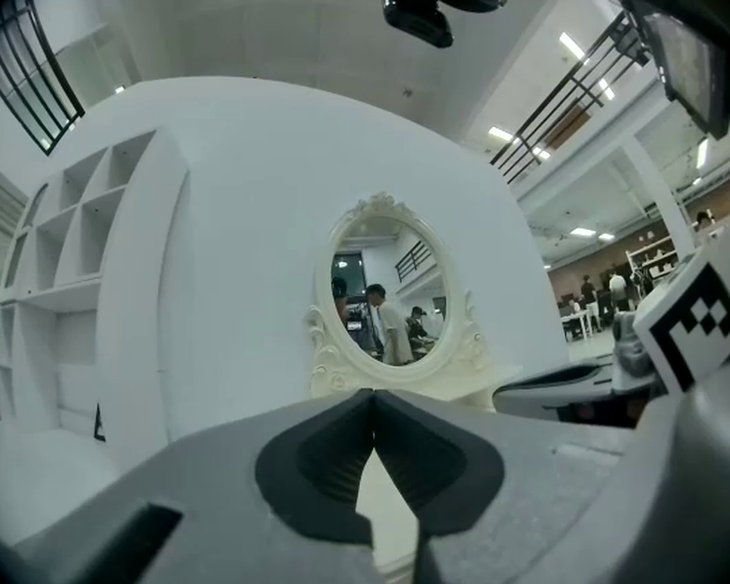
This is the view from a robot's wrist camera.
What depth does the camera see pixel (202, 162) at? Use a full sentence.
Pixel (202, 162) has a depth from the camera of 715 millimeters.
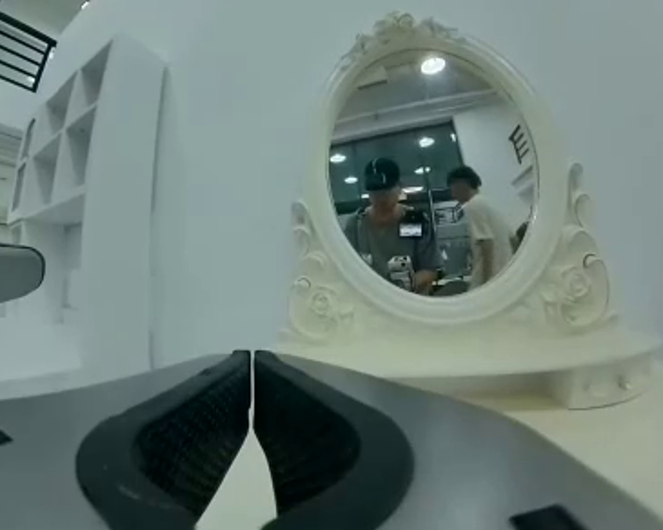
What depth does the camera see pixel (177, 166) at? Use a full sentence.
Pixel (177, 166) has a depth from the camera of 761 millimeters.
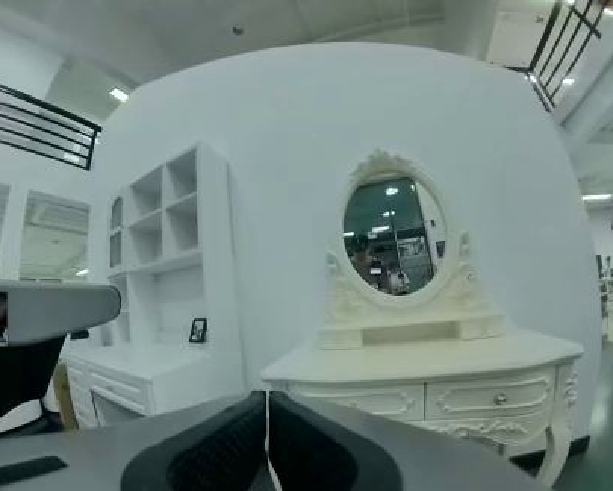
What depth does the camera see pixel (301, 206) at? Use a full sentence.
Pixel (301, 206) has a depth from the camera of 1186 millimeters.
